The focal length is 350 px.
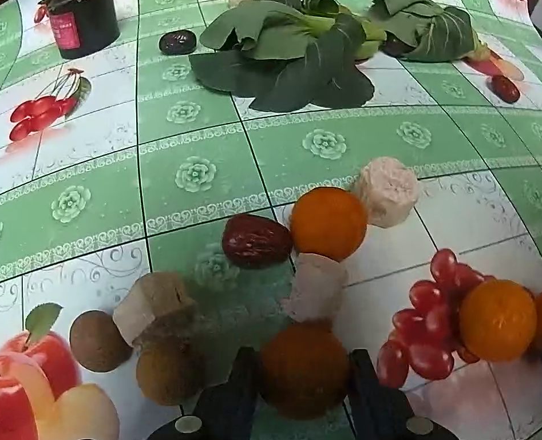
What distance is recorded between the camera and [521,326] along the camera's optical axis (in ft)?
0.338

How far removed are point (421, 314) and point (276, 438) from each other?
78 mm

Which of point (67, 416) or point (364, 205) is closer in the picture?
point (67, 416)

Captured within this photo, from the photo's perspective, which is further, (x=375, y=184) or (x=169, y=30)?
(x=169, y=30)

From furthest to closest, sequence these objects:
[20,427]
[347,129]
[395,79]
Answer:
1. [395,79]
2. [347,129]
3. [20,427]

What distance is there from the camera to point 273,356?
101 millimetres

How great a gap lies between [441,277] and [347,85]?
138 millimetres

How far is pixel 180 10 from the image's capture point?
292 millimetres

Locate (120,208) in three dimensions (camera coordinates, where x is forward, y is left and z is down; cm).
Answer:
(16.0, 7.3, -0.7)

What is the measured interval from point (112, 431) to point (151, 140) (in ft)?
0.477

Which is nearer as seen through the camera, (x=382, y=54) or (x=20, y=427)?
(x=20, y=427)

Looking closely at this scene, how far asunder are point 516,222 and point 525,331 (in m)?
0.086

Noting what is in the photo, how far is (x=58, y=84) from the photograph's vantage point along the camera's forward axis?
0.227m

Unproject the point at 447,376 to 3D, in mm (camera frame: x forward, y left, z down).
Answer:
(120, -72, 62)

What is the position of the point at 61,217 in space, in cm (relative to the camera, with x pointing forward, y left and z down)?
(15.7, 10.6, -0.5)

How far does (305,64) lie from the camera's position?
19.9cm

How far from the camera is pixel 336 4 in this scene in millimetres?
228

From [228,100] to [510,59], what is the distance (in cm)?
32.1

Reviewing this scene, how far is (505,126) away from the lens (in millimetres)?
215

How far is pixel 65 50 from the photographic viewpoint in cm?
24.1

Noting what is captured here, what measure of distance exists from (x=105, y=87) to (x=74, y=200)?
102mm

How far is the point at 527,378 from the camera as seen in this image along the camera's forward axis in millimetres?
118

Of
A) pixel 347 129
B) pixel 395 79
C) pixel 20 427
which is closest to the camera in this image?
pixel 20 427
